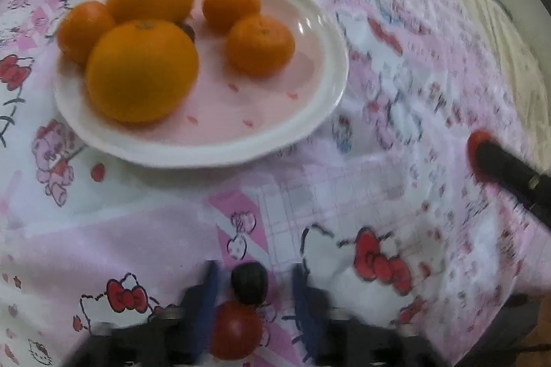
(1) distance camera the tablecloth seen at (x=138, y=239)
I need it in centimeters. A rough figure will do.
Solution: 11 cm
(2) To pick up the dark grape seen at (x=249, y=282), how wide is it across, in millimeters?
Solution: 20 mm
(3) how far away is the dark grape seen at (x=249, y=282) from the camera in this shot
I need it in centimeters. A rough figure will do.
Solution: 12 cm
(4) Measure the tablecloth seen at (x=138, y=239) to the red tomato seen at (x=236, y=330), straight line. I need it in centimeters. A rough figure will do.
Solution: 7 cm
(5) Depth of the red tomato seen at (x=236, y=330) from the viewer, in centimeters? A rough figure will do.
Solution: 10 cm
